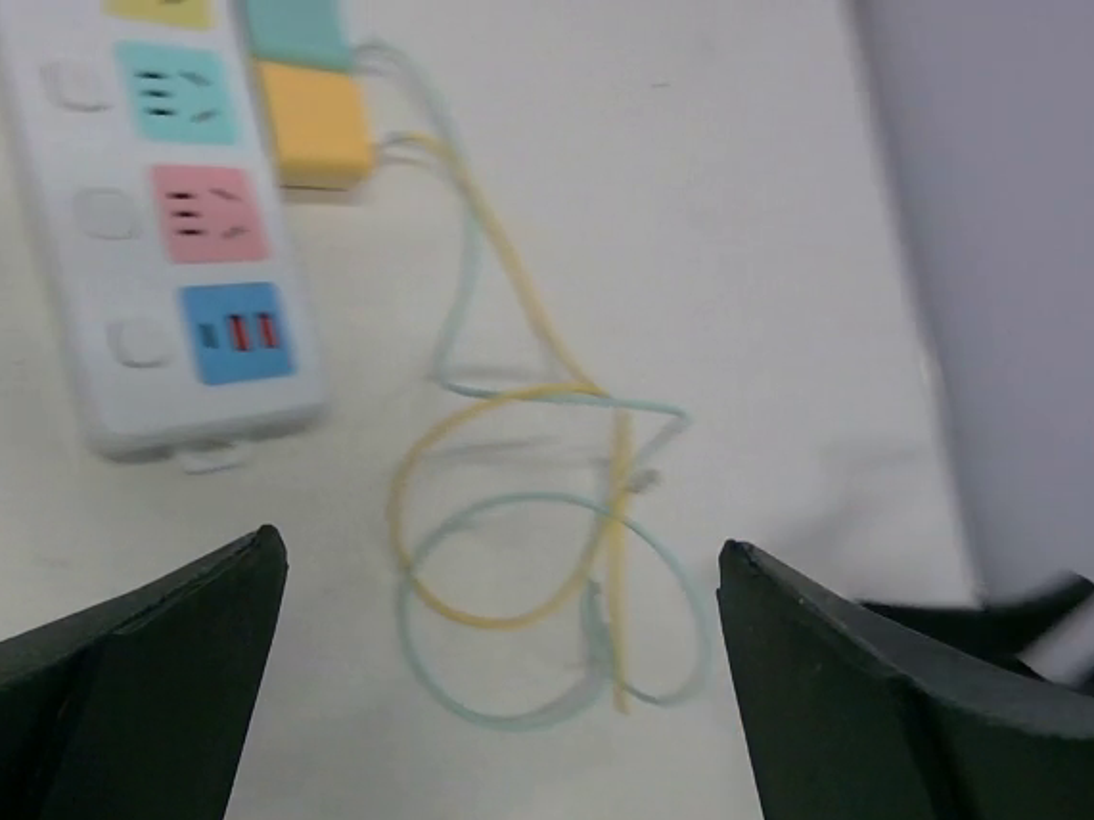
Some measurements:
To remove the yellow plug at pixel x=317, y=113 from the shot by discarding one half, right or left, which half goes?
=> Left
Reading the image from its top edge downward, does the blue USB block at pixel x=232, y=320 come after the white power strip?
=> Yes
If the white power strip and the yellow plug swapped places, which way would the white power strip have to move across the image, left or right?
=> Right
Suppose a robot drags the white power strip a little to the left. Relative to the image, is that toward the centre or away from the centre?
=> Away from the centre
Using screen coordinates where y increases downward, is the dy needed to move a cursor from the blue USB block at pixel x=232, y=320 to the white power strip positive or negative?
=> Negative
